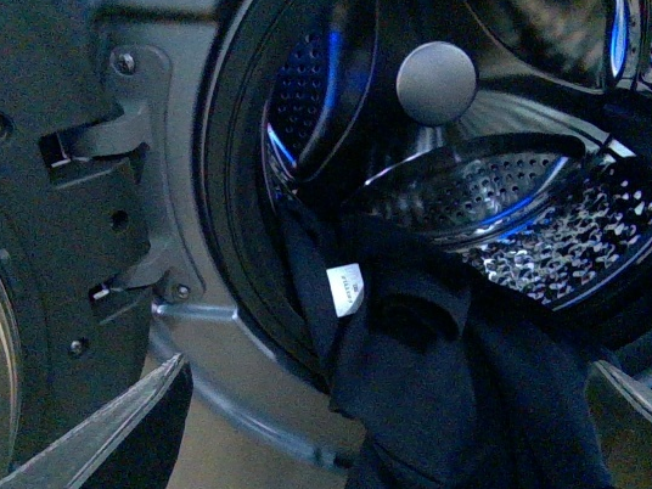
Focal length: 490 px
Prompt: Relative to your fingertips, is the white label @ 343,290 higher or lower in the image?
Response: higher

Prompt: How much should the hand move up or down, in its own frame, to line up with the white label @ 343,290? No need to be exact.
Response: down by 5 in

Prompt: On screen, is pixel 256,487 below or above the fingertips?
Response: below

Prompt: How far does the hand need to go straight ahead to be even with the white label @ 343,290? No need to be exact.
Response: 9 in

